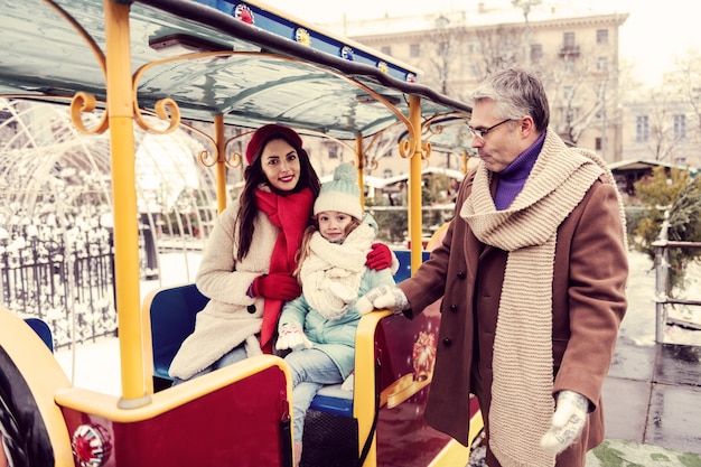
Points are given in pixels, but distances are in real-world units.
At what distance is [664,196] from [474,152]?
13.1 feet

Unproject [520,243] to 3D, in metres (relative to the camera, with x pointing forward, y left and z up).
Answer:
(2.01, -0.63, -0.04)

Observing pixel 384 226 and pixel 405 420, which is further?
pixel 384 226

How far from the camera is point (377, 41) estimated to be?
42625 millimetres

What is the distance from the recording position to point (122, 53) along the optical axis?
5.31 feet

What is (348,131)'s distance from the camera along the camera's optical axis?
212 inches

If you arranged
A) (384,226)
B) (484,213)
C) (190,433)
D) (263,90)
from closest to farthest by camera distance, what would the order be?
(190,433) < (484,213) < (263,90) < (384,226)

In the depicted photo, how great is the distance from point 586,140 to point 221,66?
44.7 meters

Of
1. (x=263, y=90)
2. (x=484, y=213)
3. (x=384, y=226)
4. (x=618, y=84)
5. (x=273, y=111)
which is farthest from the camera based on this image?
(x=618, y=84)

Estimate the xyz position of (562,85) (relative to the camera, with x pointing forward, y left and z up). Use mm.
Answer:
(28891, -11284, 7860)

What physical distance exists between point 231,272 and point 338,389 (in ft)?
3.04

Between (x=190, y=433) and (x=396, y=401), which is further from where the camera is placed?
(x=396, y=401)

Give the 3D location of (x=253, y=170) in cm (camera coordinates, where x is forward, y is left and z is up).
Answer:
(335, 60, 39)

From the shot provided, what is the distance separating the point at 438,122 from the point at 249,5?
2.78m

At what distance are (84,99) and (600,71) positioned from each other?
130 feet

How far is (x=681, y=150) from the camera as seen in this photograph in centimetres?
3878

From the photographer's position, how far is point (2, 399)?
178cm

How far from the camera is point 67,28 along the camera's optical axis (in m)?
2.24

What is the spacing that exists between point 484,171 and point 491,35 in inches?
1125

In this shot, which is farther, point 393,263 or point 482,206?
point 393,263

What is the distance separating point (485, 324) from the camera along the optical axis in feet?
7.29

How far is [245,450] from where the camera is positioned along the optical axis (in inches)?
78.1

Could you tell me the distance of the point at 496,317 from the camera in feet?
7.14
